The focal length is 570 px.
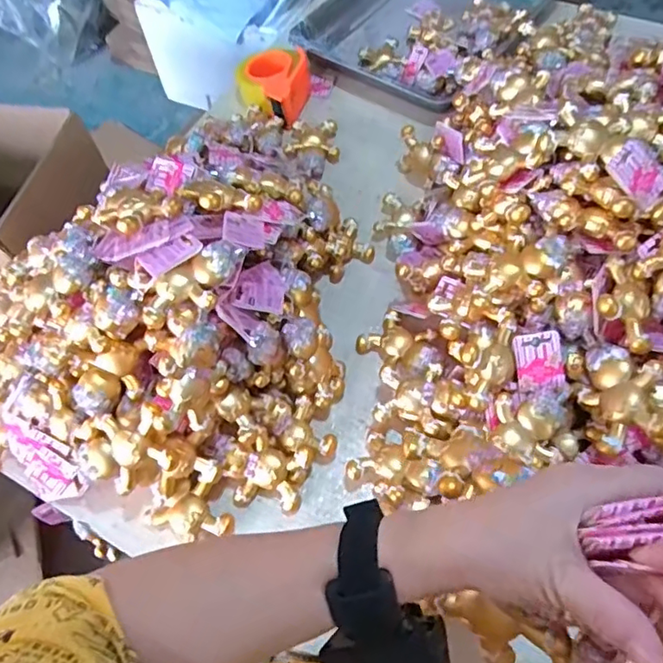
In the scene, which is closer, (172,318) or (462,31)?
(172,318)

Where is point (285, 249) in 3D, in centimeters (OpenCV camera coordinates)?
(-5.7, -10.2, 70.7)

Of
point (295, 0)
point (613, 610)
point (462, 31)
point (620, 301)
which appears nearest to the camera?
point (613, 610)

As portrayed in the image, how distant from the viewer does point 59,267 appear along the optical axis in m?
0.600

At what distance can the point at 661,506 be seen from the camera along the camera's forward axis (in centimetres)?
26.9

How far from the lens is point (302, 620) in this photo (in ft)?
0.989

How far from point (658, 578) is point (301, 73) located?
0.879m

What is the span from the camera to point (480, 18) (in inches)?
40.58

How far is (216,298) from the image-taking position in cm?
57.9

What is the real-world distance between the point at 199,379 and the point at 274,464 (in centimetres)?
14.2

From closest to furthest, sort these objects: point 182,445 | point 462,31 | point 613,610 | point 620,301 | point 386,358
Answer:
point 613,610 < point 620,301 < point 182,445 < point 386,358 < point 462,31

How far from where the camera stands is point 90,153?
871 mm

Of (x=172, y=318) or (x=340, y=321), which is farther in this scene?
(x=340, y=321)

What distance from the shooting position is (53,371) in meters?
0.619

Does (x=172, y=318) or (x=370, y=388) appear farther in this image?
(x=370, y=388)

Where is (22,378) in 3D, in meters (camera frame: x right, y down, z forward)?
(-0.338, 0.052, 0.625)

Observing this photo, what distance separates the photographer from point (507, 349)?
0.590 m

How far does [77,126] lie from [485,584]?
835 millimetres

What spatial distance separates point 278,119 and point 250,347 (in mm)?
486

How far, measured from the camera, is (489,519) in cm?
29.1

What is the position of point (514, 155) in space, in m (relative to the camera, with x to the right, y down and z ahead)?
(0.205, -0.196, 0.637)

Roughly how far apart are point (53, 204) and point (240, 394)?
1.424 feet

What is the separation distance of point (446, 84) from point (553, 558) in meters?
0.838
